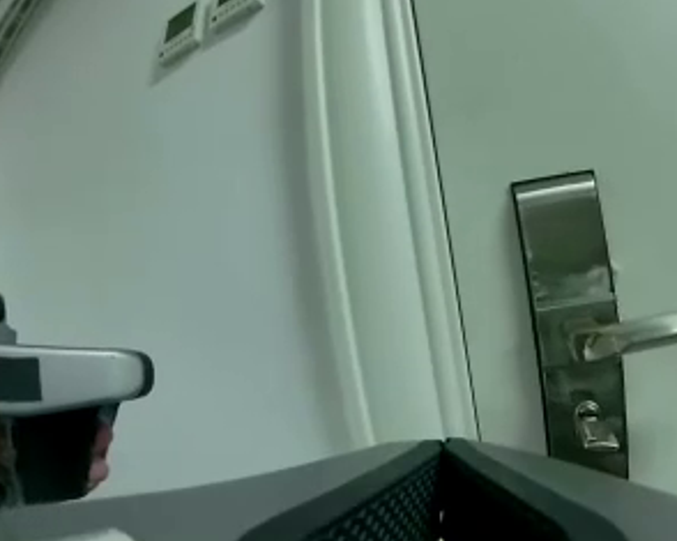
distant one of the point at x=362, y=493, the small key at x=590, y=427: the small key at x=590, y=427
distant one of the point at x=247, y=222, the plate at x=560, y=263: the point at x=247, y=222
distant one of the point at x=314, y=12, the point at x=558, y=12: the point at x=314, y=12
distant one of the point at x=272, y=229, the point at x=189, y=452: the point at x=189, y=452
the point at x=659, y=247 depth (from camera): 0.191 meters
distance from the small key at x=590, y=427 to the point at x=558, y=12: 0.364 meters
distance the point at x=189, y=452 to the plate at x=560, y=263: 0.512 meters
